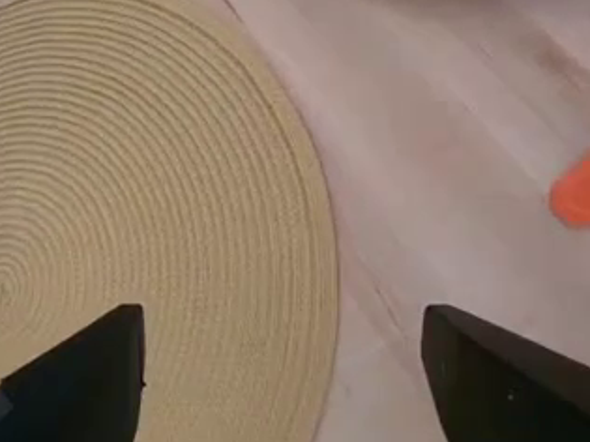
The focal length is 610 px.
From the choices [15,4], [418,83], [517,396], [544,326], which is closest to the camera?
[517,396]

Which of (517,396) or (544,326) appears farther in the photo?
(544,326)

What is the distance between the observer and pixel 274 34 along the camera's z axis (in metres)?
0.304

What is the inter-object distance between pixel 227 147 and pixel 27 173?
0.123m

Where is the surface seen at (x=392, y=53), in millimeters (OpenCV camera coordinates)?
(43, -76, 282)

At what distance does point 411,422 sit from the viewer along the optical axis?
0.246 meters

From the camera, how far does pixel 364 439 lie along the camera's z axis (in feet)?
0.819

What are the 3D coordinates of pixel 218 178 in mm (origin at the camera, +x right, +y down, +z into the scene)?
(-38, -20, 294)

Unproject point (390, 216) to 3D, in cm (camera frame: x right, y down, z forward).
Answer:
(4.0, -0.2, 26.7)

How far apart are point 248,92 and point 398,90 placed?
7.2 centimetres

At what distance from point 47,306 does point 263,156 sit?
13.8 centimetres

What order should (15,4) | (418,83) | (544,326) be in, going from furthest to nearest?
(15,4)
(418,83)
(544,326)

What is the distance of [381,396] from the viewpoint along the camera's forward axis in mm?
252

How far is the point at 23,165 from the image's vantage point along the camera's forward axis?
13.07 inches

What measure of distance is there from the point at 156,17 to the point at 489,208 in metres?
0.200

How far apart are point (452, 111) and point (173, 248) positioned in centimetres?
14.2

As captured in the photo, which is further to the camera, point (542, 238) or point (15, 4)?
point (15, 4)

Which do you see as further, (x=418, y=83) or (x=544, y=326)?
(x=418, y=83)

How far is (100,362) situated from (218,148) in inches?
8.95

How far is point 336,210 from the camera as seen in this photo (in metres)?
0.275

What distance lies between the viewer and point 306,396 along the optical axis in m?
0.259

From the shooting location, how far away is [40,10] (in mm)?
354

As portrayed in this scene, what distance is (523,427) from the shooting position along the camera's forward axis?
0.261ft
